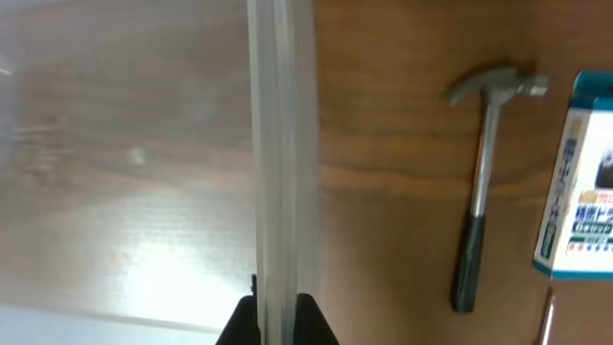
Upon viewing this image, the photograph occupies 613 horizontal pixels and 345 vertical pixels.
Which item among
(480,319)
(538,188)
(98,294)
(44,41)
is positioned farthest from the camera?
(480,319)

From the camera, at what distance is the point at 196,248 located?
0.951ft

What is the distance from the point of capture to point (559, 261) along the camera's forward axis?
0.308 m

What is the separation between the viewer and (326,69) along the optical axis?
27.2cm

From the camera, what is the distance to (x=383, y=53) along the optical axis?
27.5cm

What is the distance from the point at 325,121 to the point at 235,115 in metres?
0.061

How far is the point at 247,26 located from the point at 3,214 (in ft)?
0.701

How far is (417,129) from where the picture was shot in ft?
0.956

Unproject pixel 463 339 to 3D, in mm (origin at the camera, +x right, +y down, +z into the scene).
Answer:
(128, 137, 341)

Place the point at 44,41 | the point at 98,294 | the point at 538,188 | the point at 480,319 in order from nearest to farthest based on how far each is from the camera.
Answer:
the point at 44,41, the point at 98,294, the point at 538,188, the point at 480,319

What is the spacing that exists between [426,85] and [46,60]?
0.823 feet

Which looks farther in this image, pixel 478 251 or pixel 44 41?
pixel 478 251

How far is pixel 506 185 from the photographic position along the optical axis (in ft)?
1.021

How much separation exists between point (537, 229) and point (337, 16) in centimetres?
22.0

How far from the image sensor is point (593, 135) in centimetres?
28.6

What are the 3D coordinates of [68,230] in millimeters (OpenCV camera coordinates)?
(-170, 41, 273)

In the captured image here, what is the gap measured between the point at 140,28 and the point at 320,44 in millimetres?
116

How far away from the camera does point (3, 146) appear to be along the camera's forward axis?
0.254 metres

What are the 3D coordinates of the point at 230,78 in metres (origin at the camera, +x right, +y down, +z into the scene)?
(-0.051, -0.062, 0.265)

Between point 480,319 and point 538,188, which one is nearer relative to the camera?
point 538,188

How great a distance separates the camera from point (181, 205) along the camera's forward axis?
11.05 inches

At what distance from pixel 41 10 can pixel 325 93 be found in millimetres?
187

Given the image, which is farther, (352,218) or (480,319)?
(480,319)
